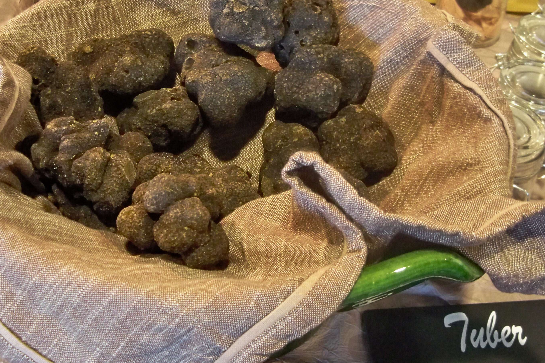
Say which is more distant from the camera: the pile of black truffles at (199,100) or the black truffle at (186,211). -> the pile of black truffles
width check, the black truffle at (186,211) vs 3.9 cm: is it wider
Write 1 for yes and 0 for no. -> 1
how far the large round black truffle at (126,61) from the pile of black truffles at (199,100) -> approx. 5.6 cm
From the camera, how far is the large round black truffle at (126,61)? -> approx. 51.5 cm
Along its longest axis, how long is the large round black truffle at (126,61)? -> approx. 6.9 cm
